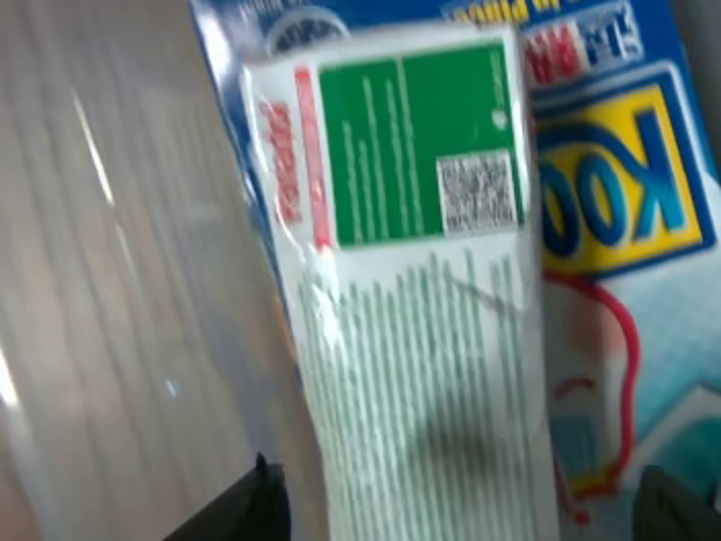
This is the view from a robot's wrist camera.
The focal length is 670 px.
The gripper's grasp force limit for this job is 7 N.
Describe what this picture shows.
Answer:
A shiny white and green package with printed text and a square code lies on top of a blue and yellow package on a grey surface, with two dark gripper fingertips at the bottom edge.
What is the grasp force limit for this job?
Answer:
The grasp force limit is 7 N.
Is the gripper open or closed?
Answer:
The gripper is open, with its two dark fingertips apart at the bottom of the view.
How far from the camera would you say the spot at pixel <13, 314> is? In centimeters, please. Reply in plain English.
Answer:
The camera is separated from the spot at pixel <13, 314> by 20.8 cm.
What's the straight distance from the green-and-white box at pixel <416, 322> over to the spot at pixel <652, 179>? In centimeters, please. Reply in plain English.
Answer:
The direct distance between the green-and-white box at pixel <416, 322> and the spot at pixel <652, 179> works out to 6.0 cm.
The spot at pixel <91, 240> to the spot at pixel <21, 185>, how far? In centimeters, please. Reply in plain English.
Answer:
The actual distance between the spot at pixel <91, 240> and the spot at pixel <21, 185> is close to 2.5 cm.
